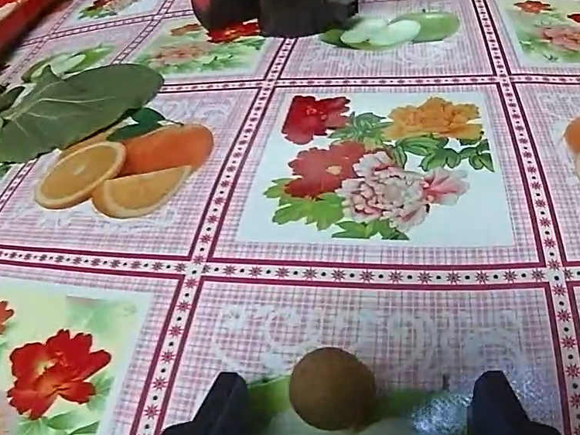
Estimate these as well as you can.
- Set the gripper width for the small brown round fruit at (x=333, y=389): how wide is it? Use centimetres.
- 2.0 cm
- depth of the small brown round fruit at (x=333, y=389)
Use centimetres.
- 10.4 cm
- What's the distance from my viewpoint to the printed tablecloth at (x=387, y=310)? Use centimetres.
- 13.5 cm
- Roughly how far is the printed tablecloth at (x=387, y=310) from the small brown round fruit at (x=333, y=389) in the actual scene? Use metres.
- 0.037 m
